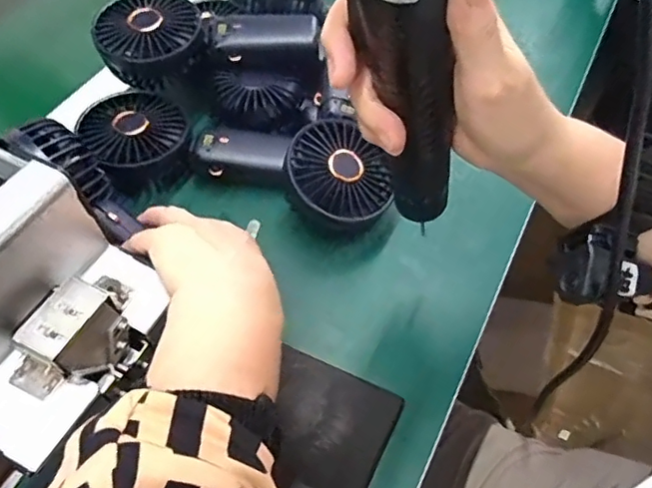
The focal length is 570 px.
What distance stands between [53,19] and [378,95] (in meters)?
1.000

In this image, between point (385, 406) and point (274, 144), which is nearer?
point (385, 406)

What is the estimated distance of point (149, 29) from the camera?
49.6 centimetres

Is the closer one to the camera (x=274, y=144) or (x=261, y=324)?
(x=261, y=324)

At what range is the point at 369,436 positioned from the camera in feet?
1.186

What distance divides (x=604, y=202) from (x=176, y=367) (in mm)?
233

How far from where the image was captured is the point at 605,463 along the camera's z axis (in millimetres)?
513

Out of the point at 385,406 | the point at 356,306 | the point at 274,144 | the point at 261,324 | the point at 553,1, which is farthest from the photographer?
the point at 553,1

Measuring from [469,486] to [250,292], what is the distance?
33.9cm

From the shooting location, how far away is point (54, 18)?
1.068 m

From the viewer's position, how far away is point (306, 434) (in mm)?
356

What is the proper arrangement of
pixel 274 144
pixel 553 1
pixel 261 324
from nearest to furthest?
pixel 261 324 → pixel 274 144 → pixel 553 1

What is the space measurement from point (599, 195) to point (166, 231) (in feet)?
0.821

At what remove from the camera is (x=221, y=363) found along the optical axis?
0.833 ft

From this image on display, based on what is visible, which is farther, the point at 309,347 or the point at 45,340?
the point at 309,347

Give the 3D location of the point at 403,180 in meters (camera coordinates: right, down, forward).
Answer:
(0.045, -0.037, 0.326)

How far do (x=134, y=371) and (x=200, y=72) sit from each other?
283 mm

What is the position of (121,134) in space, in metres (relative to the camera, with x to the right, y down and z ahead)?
(-0.164, -0.089, 0.482)

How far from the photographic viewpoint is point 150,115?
1.637 feet

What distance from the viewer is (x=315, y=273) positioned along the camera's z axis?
0.445 meters

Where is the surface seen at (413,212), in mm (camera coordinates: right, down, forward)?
(54, -19, 343)

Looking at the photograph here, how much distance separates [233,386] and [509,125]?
0.555 feet

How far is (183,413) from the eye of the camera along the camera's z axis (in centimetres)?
21.9
